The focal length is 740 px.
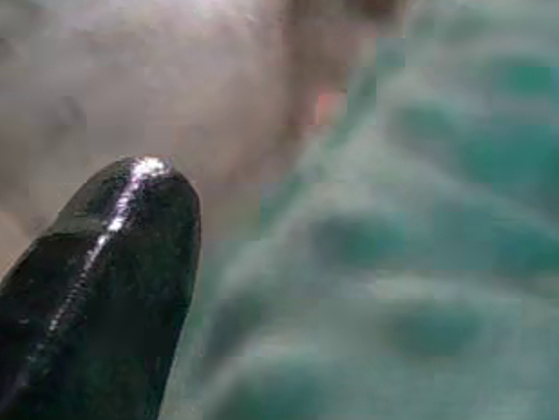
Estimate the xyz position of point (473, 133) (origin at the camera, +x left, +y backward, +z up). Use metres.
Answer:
(-0.030, -0.111, 0.012)

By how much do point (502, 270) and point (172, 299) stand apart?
42 millimetres

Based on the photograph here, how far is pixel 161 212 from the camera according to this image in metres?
0.09

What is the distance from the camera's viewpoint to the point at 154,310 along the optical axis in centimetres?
8.9

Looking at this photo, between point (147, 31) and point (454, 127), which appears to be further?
point (147, 31)

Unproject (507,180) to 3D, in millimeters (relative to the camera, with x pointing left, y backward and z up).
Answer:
(-33, -104, 4)

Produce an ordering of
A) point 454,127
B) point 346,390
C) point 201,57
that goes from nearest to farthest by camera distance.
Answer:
point 346,390
point 454,127
point 201,57

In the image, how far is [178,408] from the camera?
0.09 metres

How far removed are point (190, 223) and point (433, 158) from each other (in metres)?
0.04

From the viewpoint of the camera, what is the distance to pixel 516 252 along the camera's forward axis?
3.75 inches

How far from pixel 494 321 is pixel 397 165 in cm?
3.1

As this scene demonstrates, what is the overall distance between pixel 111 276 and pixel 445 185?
0.05 m

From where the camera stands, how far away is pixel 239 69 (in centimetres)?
76.7

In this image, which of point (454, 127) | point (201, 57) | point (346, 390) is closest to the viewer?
point (346, 390)

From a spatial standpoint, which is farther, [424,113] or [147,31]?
[147,31]

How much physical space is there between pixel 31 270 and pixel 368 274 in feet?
0.13

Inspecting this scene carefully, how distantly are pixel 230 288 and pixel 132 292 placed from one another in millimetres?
19

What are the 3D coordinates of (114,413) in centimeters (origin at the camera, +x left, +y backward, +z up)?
(1.6, -7.9, -2.0)

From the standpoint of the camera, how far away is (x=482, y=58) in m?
0.12

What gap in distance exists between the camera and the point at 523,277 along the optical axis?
92 millimetres

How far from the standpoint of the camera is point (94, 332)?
0.237ft

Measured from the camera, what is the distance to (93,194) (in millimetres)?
92

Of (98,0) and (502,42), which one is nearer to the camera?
(502,42)
